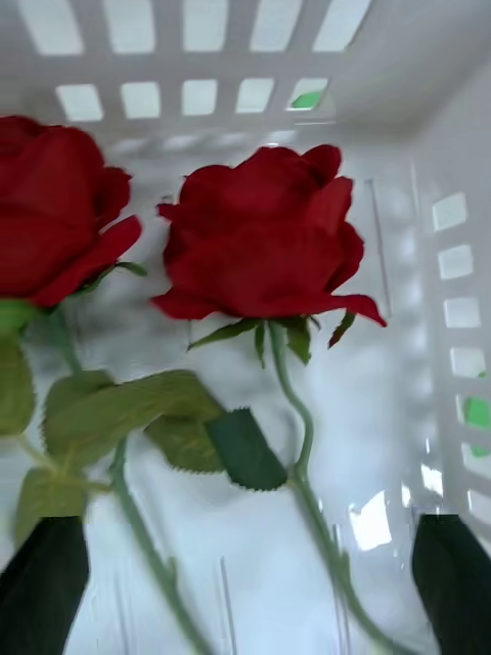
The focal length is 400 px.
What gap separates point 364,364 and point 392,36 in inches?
5.64

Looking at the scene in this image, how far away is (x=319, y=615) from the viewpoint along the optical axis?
0.674 ft

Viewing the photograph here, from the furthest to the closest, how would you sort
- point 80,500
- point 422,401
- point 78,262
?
point 422,401 > point 80,500 > point 78,262

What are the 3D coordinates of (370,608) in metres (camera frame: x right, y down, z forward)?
(0.069, 0.148, 0.210)

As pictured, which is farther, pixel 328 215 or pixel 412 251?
pixel 412 251

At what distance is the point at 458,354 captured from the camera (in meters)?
0.201

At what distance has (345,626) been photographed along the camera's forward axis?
0.682 feet

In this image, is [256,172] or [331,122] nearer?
[256,172]

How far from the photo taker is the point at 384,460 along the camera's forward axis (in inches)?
8.36

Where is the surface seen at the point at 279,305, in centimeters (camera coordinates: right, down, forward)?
(1.4, -0.8, 14.6)

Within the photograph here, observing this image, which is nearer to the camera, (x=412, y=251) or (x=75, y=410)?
(x=75, y=410)

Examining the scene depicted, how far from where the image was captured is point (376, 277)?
8.35 inches

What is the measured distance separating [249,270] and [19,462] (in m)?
0.137

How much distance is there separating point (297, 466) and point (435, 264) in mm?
125

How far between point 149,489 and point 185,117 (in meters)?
0.174

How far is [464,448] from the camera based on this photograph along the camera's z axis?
0.204 m

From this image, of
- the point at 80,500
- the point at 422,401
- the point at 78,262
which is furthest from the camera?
the point at 422,401

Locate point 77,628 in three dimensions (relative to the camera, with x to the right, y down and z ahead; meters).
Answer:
(-0.076, 0.140, 0.185)

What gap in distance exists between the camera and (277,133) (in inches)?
7.83

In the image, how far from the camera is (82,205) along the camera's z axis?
0.131 metres

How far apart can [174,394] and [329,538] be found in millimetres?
123

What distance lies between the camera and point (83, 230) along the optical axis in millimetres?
132

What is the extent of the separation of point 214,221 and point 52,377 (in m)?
0.104
